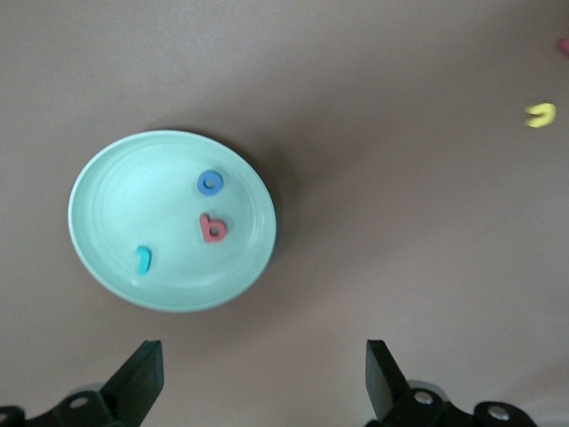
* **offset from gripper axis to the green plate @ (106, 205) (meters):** left 0.17, then up 0.06
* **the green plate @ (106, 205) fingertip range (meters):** 0.26
